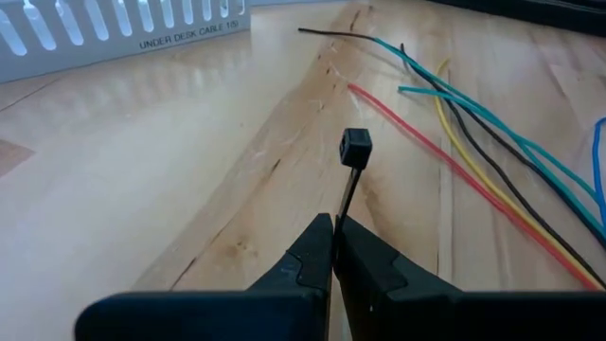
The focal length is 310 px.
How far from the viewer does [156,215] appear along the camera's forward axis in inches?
5.01

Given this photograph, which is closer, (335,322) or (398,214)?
(335,322)

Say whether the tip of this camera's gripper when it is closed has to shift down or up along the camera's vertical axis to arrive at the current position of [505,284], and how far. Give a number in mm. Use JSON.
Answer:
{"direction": "down", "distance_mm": 25}

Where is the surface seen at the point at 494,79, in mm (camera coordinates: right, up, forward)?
(149, 75, 240)

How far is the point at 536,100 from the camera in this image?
0.730 feet

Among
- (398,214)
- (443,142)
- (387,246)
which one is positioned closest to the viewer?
(387,246)

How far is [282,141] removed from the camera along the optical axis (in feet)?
0.541

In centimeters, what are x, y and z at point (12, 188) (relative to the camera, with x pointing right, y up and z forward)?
(-12.5, -0.6, 12.9)

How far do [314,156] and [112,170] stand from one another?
9.7 centimetres

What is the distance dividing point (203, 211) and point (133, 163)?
0.046m

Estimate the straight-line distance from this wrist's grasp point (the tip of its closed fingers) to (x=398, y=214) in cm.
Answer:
4.4

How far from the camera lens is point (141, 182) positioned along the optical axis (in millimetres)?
138

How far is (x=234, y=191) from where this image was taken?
0.457 feet

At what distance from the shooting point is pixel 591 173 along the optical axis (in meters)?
0.171

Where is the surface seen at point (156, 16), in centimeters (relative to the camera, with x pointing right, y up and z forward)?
(-10.0, 10.5, 20.3)

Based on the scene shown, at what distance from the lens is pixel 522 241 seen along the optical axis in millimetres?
136

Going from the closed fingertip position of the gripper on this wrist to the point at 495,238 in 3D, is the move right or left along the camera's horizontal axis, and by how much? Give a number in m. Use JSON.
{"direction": "right", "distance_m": 0.075}

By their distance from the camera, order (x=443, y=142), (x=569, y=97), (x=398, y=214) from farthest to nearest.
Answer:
(x=569, y=97)
(x=443, y=142)
(x=398, y=214)

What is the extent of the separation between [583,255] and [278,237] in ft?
0.441

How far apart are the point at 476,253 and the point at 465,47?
221mm

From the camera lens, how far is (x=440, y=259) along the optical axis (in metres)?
0.126

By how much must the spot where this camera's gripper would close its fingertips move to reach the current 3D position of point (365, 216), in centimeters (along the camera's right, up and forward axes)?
(1.6, 0.0, 2.7)

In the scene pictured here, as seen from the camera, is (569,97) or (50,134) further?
(569,97)

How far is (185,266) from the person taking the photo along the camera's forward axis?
0.373 ft

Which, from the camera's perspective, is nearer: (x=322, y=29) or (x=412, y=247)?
(x=412, y=247)

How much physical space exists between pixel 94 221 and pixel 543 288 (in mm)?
183

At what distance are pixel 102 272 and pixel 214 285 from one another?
4.1 centimetres
